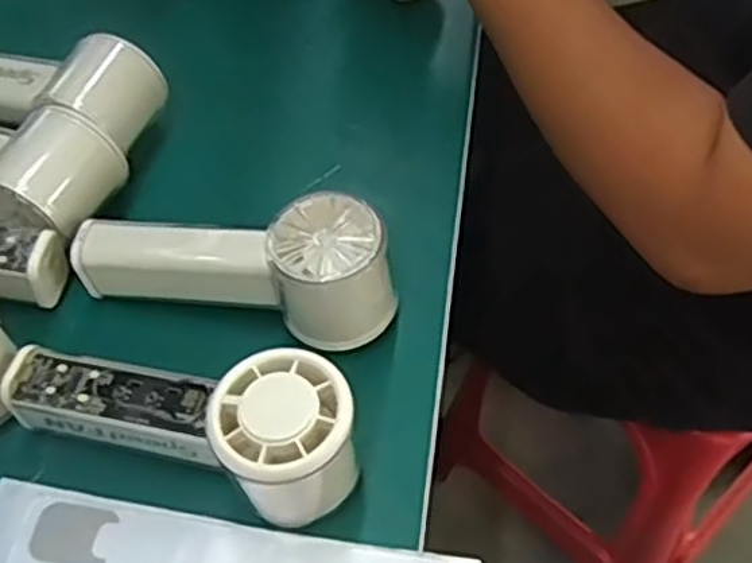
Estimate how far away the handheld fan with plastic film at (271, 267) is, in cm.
39.4
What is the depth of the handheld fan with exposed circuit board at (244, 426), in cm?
34.7
